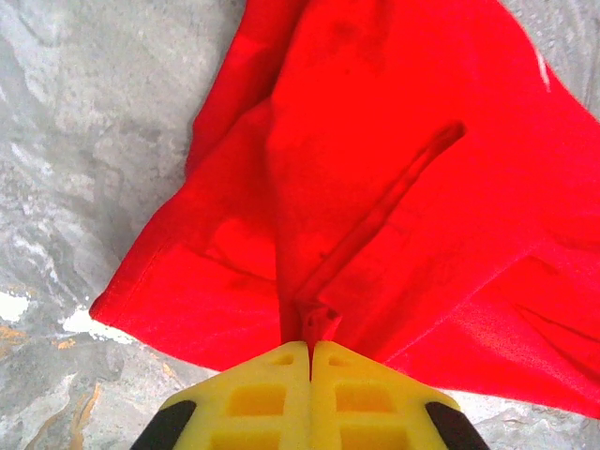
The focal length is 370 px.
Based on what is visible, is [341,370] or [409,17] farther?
[409,17]

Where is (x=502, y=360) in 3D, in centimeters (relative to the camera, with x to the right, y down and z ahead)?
(14.8, 10.1, 27.2)

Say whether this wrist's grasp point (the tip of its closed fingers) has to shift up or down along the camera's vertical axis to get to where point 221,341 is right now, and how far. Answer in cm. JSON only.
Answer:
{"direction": "down", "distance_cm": 2.3}

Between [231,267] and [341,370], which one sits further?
[231,267]

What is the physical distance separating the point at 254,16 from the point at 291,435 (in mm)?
167

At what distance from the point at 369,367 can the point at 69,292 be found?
0.141 meters

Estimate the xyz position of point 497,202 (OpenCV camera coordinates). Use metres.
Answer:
(0.116, -0.014, 0.221)

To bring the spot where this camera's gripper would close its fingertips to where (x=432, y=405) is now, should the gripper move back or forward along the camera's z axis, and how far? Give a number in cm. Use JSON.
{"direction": "back", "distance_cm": 3.1}

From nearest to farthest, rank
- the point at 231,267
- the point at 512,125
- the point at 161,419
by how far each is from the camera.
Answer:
1. the point at 161,419
2. the point at 231,267
3. the point at 512,125

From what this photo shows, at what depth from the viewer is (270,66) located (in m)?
0.169

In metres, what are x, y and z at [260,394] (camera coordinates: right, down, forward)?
(-0.009, 0.033, 0.072)

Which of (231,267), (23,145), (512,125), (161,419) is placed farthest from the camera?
(512,125)

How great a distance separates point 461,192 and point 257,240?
0.391 feet

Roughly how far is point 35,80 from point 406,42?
167 millimetres

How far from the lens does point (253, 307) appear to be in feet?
0.601

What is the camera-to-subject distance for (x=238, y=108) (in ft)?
0.547

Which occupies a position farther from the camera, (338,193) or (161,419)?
(338,193)

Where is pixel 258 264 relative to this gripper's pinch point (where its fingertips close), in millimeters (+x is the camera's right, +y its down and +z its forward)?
(-24, -16, 89)

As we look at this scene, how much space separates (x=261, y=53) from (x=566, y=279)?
0.856 ft

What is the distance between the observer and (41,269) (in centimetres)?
15.1

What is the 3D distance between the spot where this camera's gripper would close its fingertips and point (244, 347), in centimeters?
10.5

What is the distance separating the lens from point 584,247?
0.258m

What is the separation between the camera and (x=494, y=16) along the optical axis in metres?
0.213

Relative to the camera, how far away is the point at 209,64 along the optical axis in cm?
16.4

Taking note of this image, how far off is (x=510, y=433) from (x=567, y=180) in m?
0.236

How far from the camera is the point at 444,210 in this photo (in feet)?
0.671

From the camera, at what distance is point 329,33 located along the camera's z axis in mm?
171
